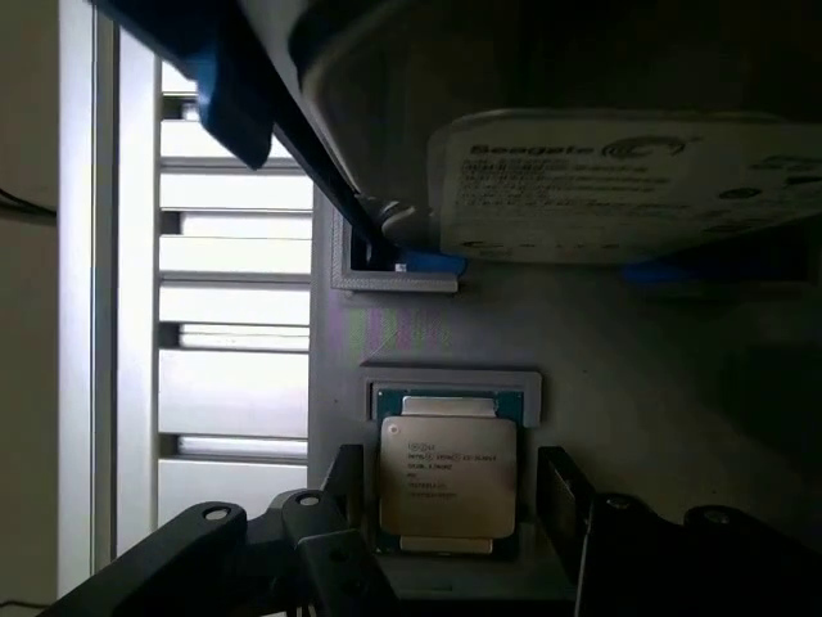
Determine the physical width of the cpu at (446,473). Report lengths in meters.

Something like 0.042m.

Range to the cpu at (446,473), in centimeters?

About 15.0cm from the camera.

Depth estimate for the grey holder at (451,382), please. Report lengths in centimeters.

Roughly 15.5cm from the viewpoint.

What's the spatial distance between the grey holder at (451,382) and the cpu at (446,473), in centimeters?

~2.7cm

